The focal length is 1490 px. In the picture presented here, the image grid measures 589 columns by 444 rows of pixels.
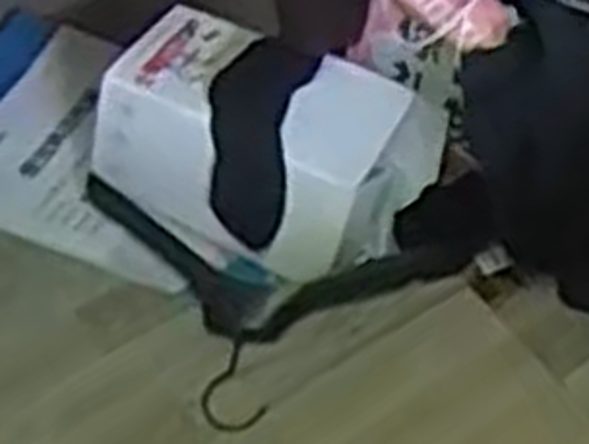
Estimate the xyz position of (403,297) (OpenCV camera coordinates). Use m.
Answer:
(0.094, 0.065, 1.279)

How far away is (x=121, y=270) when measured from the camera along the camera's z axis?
4.337 ft

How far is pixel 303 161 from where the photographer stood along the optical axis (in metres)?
1.272

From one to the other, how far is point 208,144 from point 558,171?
0.993 ft

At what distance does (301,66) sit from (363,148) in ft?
0.292

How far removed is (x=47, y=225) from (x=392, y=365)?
1.101ft

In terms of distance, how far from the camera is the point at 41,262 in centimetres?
133.9

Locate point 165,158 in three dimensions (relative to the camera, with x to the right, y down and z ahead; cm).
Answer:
(-11.0, -5.6, 130.4)

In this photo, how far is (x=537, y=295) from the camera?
1.270 metres

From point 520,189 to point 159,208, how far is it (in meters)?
0.313

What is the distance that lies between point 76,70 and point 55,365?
29.0cm

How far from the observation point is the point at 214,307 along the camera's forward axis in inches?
50.72

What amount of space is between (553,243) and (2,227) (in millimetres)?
486

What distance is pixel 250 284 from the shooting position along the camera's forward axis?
129.1cm

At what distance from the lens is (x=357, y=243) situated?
1288mm

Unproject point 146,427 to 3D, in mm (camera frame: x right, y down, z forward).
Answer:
(-117, 163, 1229)

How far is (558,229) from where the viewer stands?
124.8 cm

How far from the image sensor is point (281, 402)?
4.058 feet
